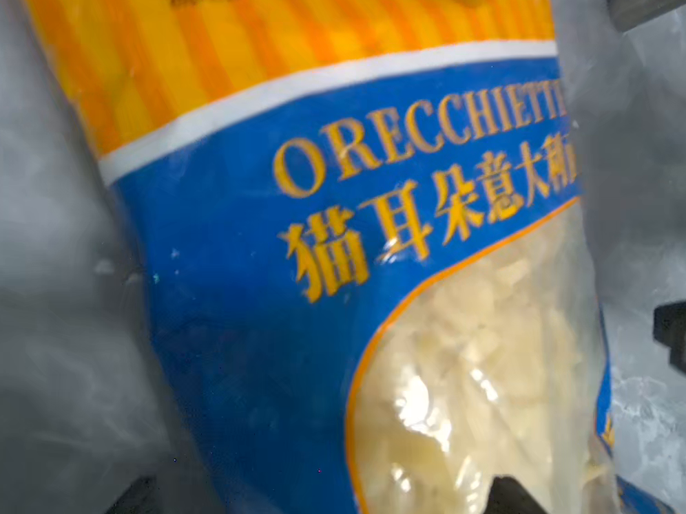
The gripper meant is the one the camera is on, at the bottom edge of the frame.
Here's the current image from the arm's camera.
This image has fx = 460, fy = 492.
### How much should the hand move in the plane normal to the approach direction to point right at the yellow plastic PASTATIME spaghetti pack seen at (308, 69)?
left 0.3 cm; up 7.4 cm

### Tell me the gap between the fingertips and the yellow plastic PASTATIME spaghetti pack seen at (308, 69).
8.7 cm

